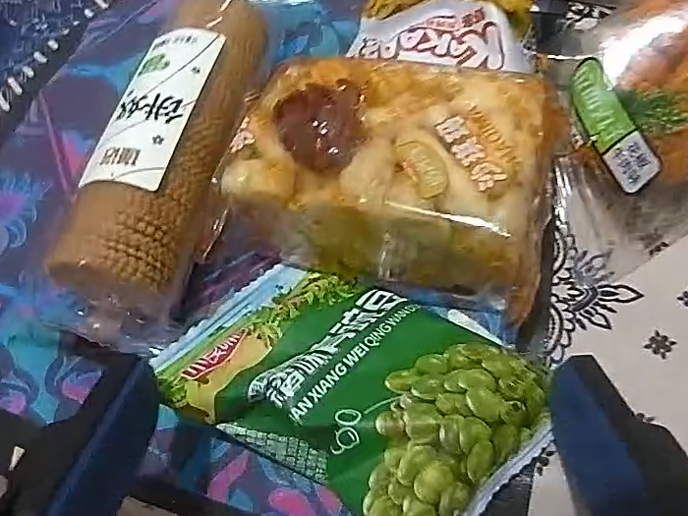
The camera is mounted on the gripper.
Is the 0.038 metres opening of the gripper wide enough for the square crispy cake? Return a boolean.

false

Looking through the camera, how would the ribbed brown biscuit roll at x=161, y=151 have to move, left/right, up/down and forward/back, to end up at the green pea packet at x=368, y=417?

right: 0.05 metres / down: 0.05 metres / back: 0.04 metres

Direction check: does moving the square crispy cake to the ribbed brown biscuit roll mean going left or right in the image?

left

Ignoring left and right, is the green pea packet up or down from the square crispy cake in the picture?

down

